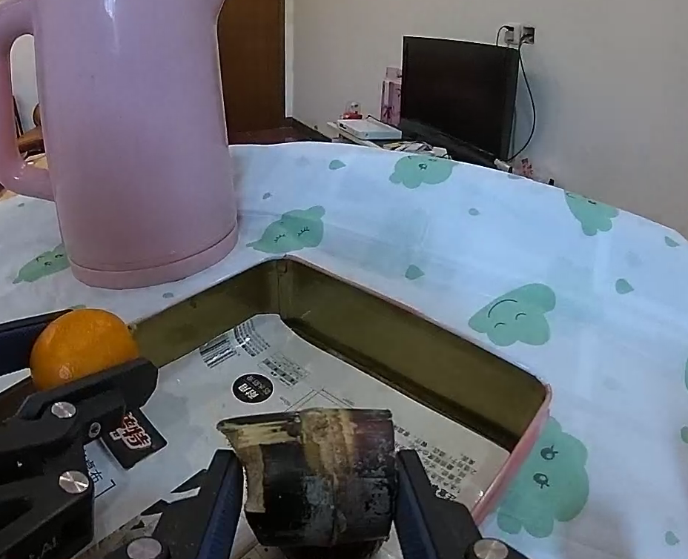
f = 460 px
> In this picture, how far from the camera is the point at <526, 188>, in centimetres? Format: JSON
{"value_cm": 31.5}
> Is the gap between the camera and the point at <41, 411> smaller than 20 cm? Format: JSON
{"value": true}
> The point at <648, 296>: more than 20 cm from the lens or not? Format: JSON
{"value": true}
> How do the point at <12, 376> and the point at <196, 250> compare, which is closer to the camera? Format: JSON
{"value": "point at <12, 376>"}
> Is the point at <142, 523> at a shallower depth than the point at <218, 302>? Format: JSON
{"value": true}
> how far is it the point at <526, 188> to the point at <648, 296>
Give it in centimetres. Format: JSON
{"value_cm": 11.7}
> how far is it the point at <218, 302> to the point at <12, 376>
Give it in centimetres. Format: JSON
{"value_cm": 12.8}
